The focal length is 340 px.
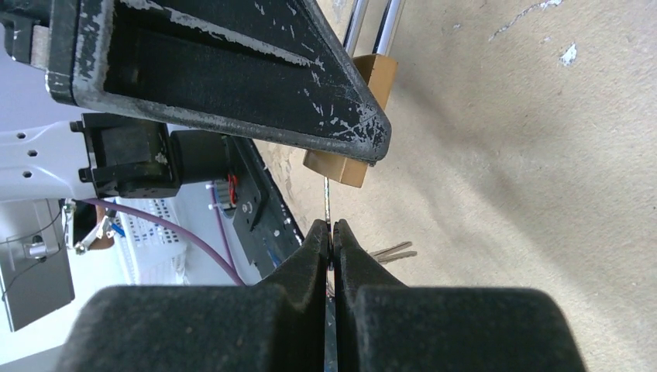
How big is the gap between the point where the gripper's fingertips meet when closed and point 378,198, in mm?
81

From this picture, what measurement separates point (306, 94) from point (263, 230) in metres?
0.30

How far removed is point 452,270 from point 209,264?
50.0 centimetres

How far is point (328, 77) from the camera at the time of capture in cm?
9.9

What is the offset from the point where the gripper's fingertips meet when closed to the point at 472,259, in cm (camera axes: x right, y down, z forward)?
(7.3, 2.0, 2.4)

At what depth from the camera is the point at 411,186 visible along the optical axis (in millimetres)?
200

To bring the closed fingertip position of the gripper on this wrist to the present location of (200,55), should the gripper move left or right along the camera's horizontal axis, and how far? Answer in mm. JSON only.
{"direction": "left", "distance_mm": 33}

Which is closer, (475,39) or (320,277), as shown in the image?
(320,277)

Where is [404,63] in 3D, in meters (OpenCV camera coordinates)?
(0.039, -0.072, 0.189)

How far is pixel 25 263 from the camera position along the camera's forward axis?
0.97 meters

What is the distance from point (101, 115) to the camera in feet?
1.03

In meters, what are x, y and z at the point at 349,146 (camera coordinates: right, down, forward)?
(0.004, -0.014, 0.104)

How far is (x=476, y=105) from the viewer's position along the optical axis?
6.26 inches

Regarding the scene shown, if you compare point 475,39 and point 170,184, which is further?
point 170,184

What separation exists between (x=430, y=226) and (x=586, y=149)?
0.09 metres

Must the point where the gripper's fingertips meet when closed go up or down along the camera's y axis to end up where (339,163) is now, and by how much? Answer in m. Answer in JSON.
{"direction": "up", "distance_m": 0.025}

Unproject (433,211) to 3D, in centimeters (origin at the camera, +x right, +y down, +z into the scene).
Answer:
(5.5, 1.1, 18.9)

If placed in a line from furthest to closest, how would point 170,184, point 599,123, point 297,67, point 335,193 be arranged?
1. point 170,184
2. point 335,193
3. point 599,123
4. point 297,67

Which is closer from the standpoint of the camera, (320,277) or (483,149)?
(320,277)

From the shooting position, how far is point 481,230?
0.548 ft

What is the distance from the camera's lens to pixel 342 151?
0.10 metres

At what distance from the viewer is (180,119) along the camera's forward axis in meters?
0.08

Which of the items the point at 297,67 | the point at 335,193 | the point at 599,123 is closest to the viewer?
the point at 297,67

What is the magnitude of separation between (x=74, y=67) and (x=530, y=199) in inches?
6.34

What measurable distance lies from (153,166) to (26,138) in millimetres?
99

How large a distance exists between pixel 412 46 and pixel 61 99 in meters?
0.16

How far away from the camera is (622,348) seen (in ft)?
0.42
